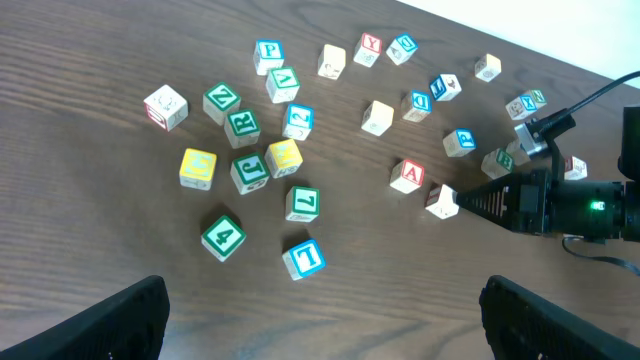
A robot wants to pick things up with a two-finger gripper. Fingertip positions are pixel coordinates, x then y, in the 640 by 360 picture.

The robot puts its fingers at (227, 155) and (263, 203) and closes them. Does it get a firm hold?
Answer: Yes

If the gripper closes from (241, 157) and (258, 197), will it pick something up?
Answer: Yes

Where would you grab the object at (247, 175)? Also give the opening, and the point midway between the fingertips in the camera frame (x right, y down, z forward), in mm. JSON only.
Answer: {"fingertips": [[239, 153], [258, 201]], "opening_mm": 61, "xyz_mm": [-82, -4, 360]}

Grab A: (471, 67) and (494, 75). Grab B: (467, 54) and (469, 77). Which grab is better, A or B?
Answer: A

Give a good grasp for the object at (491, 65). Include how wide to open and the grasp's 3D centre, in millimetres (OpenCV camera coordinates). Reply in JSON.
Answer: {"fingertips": [[469, 63], [496, 80]], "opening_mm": 60, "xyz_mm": [286, -193, 573]}

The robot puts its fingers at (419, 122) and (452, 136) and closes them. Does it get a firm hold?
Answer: No

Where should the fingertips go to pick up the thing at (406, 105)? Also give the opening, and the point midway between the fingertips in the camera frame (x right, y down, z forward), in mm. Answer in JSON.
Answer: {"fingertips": [[393, 107], [428, 119]], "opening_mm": 59, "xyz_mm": [131, -99, 478]}

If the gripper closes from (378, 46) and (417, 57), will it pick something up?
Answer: Yes

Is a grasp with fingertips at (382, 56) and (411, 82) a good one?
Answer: No

